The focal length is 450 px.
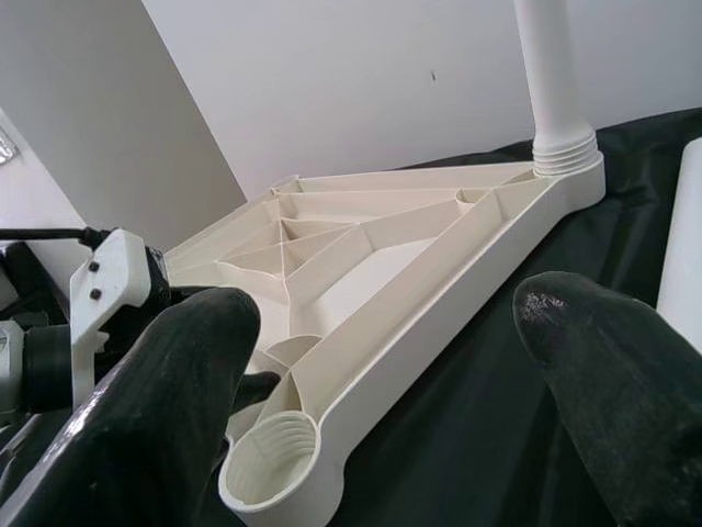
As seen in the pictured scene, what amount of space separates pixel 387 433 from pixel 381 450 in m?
0.011

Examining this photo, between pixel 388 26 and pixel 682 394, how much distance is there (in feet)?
2.085

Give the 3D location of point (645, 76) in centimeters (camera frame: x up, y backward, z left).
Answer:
(18.8, -45.8, -30.5)

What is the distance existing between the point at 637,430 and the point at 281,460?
19.3 cm

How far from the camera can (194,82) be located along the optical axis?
836 mm

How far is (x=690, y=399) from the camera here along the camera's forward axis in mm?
57

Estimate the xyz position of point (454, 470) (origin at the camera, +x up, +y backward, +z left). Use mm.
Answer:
(-99, -206, -48)

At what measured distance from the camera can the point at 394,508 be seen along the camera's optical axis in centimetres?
20.1

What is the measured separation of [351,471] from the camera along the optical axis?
22.3 centimetres

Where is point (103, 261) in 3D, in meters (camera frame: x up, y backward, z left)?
(-0.002, -0.219, 0.123)

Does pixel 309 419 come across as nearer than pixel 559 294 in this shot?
No

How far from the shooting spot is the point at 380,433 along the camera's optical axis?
23.7 centimetres

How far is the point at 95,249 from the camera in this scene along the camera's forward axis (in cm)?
22.8

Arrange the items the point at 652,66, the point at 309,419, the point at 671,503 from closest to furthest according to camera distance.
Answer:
1. the point at 671,503
2. the point at 309,419
3. the point at 652,66

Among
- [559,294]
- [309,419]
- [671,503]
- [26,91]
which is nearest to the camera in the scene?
[671,503]

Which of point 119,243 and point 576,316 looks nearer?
point 576,316

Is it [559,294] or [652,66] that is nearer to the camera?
[559,294]

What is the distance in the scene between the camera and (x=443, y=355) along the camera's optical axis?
0.270 metres

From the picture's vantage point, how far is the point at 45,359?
0.225m

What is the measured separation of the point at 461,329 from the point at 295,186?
449 mm

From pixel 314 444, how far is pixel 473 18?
0.520 metres

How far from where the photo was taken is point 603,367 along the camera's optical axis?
70 millimetres
